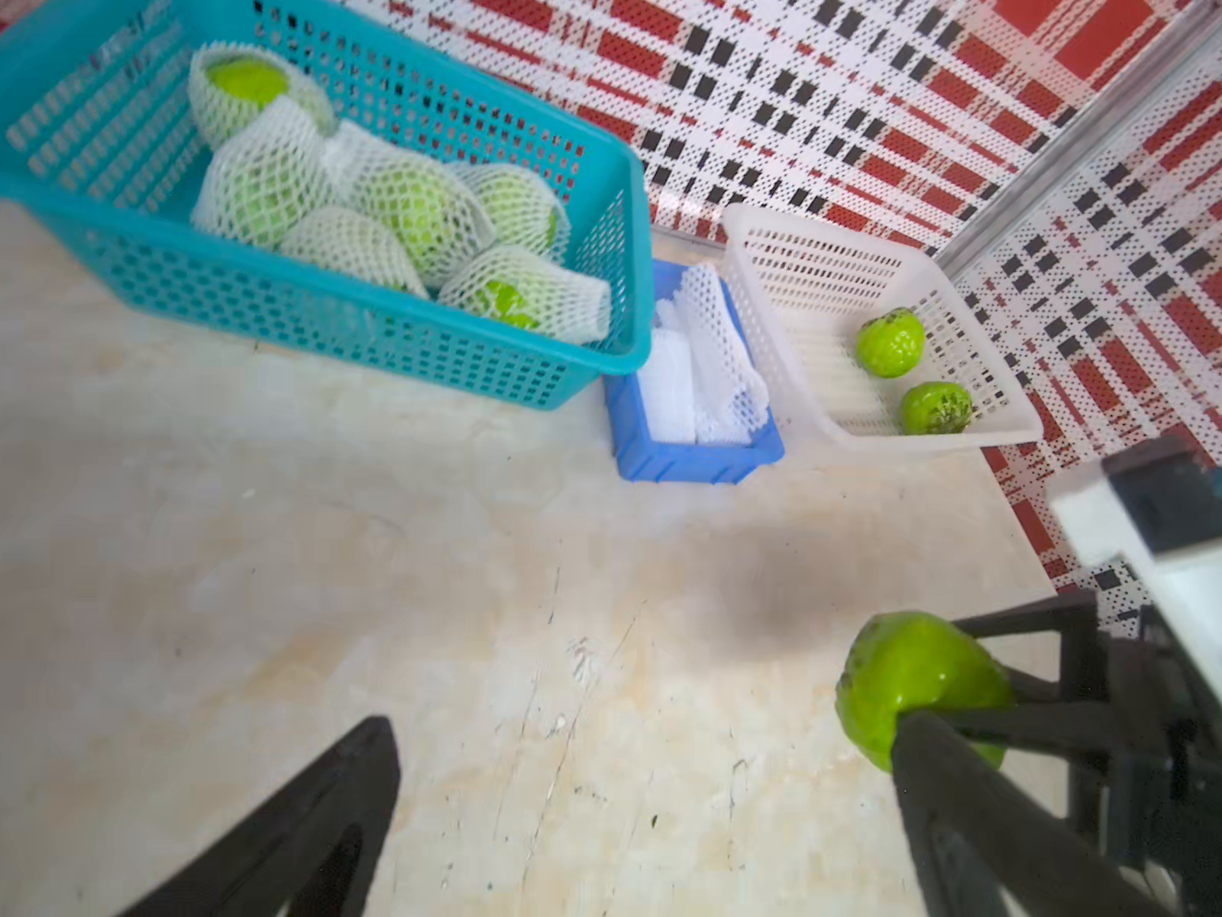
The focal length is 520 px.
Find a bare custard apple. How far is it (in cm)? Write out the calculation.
Location: (910, 685)
Opposite edges: (838, 716), (978, 642)
Span in pixels = √((978 − 838)² + (716 − 642)²) = 158 px
Physical span ≈ 7.3 cm
Depth = focal length × physical span ÷ span in pixels = 520 × 7.3 ÷ 158 = 24.0 cm
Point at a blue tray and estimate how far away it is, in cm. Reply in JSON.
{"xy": [696, 466], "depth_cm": 40.6}
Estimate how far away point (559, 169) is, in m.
0.469
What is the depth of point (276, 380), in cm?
33.6
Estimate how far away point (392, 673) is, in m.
0.286
